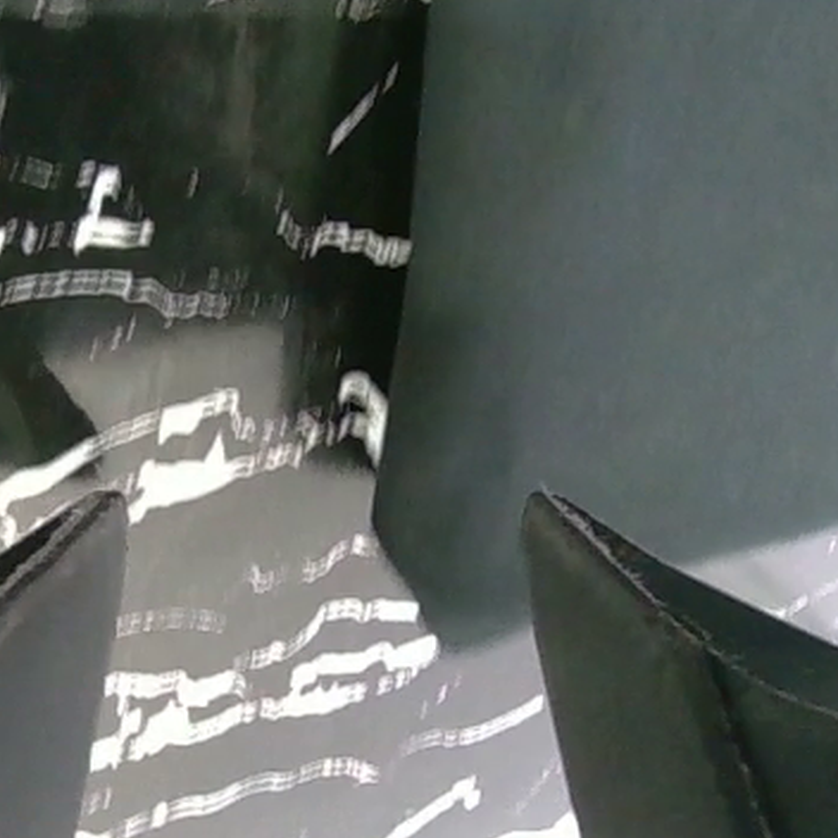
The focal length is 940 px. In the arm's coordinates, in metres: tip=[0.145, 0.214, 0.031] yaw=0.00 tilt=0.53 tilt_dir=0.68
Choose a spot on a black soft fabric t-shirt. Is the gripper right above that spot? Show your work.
Black soft fabric t-shirt: pixel (746, 289)
Spot straight below the gripper: (265, 439)
Gap right in the picture: about 0.087 m
Gap up in the picture: about 0.021 m
Picture right, in the arm's axes = (cos(yaw), sin(yaw)) = (cos(0.00), sin(0.00)) = (1.000, 0.000)
Picture up, in the arm's axes = (-sin(yaw), cos(yaw)) = (0.000, 1.000)
Move = gap right * picture right + gap up * picture up = 0.087 * (1.000, 0.000) + 0.021 * (0.000, 1.000) = (0.087, 0.021) m
Goal = tip + move = (0.145, 0.214) + (0.087, 0.021) = (0.232, 0.235) m
Distance to move = sqrt(0.087^2 + 0.021^2) = 0.089 m
Lined up (within 0.02 m)? 0.089 >= 0.02, so no
